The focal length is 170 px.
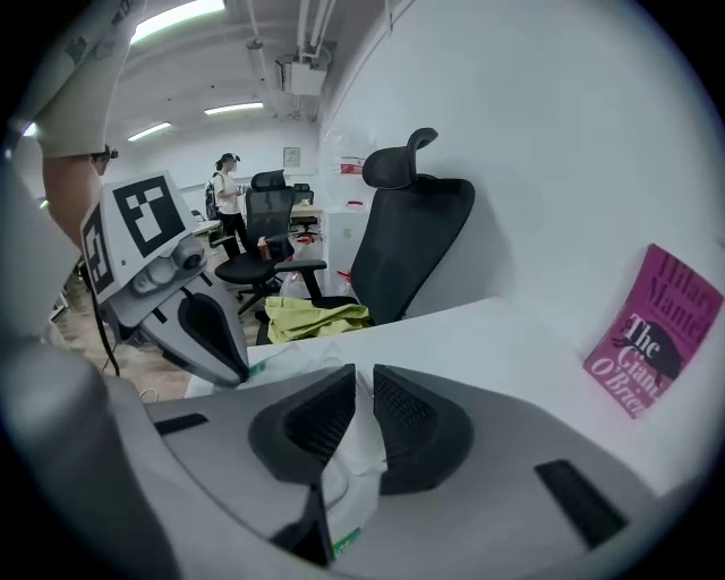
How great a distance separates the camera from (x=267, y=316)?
2.350ft

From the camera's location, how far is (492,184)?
34.9cm

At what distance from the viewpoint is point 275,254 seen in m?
1.377

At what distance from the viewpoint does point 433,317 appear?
29.6 centimetres

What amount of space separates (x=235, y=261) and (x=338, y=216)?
1.034 m

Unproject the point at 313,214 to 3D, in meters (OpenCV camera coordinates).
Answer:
(-0.644, -0.861, 2.006)

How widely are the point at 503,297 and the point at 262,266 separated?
1460mm

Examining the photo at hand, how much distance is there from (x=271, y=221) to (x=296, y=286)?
0.752m

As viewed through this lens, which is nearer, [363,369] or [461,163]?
[363,369]

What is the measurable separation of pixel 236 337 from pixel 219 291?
0.173 ft

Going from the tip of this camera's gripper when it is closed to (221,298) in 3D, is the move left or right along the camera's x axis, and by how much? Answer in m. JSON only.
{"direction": "left", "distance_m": 0.146}

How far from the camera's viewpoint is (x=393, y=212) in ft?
1.994

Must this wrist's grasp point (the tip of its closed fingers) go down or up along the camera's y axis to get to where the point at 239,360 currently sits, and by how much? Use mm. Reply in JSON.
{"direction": "down", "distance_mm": 23}

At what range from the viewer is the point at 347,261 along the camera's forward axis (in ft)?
3.922

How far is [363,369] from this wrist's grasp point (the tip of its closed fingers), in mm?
111

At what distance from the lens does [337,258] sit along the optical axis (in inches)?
45.83

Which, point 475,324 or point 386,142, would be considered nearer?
point 475,324

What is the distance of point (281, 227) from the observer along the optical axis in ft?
4.535

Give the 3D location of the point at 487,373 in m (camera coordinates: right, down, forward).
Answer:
(0.173, 0.126, 0.195)

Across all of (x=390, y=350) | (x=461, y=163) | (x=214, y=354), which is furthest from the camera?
(x=461, y=163)

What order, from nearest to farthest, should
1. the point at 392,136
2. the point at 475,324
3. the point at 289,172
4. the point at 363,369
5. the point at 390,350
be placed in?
the point at 363,369
the point at 390,350
the point at 475,324
the point at 392,136
the point at 289,172

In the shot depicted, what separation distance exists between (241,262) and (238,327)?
1.471m

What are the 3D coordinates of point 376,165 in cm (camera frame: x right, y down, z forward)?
(4.3, -43.0, 55.4)

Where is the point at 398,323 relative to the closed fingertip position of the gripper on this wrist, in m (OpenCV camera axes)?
(0.063, 0.014, 0.174)

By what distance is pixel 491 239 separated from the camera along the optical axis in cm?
38.6

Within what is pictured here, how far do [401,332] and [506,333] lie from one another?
0.680 ft

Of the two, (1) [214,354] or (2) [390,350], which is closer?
(1) [214,354]
